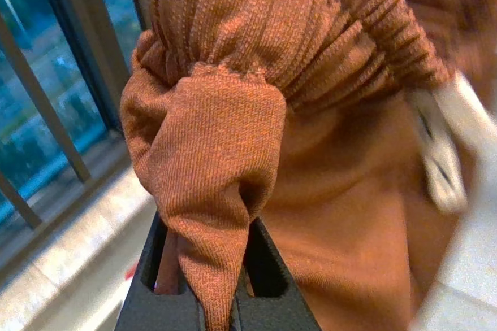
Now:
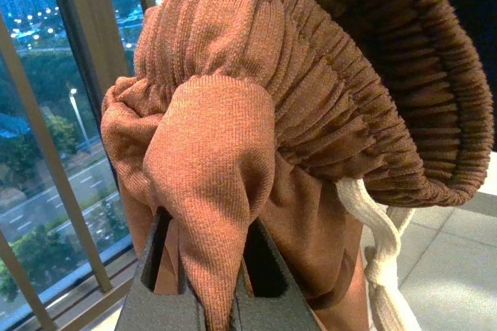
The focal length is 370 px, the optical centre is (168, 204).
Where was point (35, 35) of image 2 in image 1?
out of view
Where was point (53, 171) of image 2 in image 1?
[9, 57]
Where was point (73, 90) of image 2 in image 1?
out of view
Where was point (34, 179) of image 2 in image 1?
out of view
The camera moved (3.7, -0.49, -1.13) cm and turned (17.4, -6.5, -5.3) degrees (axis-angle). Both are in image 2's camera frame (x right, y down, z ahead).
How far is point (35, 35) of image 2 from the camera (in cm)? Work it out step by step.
Same point in image 1: out of view, so can't triangulate
Estimated depth ≈ 61.4 cm
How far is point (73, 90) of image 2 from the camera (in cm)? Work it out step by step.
Same point in image 1: out of view, so can't triangulate
Estimated depth ≈ 68.1 cm
